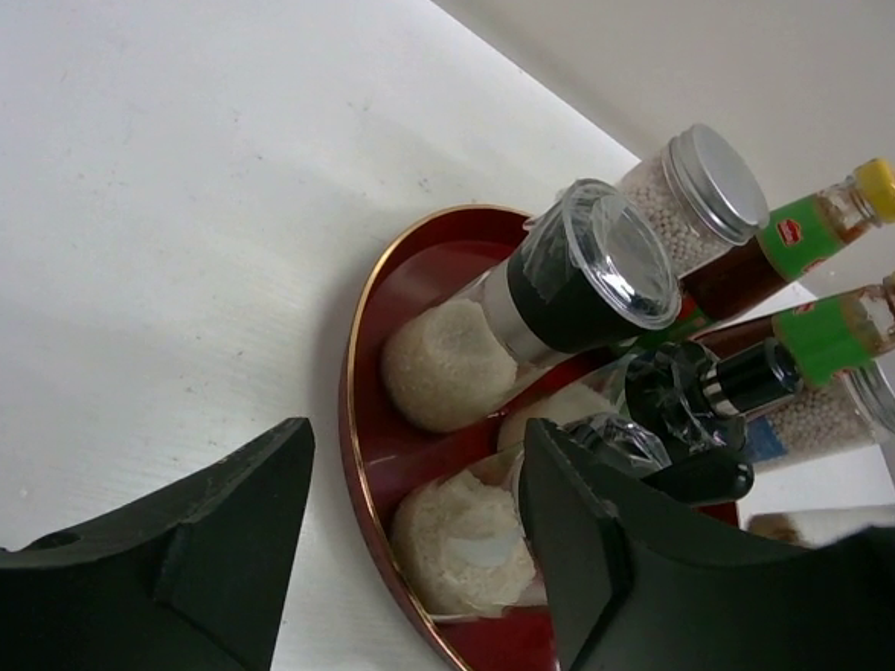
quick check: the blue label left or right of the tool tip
Right

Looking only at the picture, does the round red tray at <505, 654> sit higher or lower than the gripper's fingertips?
Lower

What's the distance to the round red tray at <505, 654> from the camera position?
27.5 cm

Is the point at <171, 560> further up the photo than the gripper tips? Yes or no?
No

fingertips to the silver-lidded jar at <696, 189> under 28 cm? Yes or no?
Yes

